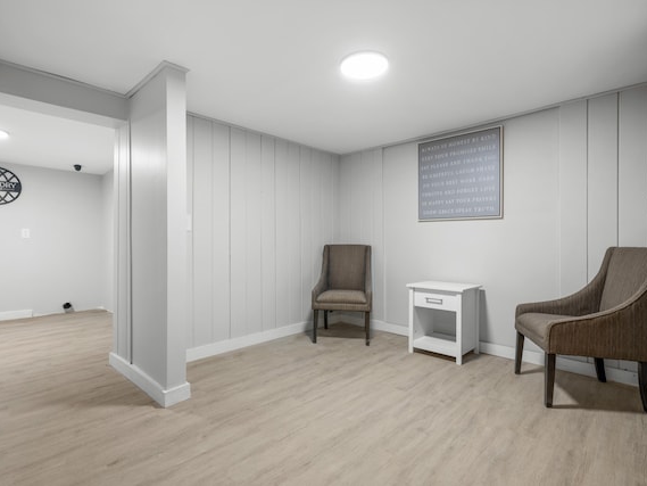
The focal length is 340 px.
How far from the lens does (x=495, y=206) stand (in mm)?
3235

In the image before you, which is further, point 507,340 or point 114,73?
point 507,340

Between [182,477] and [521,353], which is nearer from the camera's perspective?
[182,477]

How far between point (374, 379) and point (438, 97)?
7.61ft

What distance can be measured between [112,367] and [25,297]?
11.2ft

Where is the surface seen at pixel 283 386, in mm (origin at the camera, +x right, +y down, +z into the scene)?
(-299, 1077, 2561)

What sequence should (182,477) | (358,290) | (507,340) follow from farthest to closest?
(358,290) > (507,340) > (182,477)

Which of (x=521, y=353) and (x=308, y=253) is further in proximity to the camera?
(x=308, y=253)

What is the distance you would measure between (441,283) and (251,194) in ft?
7.12

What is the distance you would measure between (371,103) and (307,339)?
2496 millimetres

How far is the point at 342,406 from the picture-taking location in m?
2.24

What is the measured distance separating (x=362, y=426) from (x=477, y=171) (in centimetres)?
258

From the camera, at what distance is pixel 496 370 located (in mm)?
2841

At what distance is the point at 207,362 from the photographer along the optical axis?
10.1 ft

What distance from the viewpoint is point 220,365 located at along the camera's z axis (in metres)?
2.98

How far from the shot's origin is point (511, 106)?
2.92 m

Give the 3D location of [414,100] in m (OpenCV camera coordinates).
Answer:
(0.76, -1.18, 2.83)

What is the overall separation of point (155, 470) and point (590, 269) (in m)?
3.26

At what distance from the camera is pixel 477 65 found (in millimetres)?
2268

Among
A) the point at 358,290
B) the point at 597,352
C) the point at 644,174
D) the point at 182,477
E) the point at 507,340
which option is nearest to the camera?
the point at 182,477

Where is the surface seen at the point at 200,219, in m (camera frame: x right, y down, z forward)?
(-1.16, -0.22, 3.21)

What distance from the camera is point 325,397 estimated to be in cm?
237

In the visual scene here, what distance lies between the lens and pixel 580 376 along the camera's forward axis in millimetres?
2707
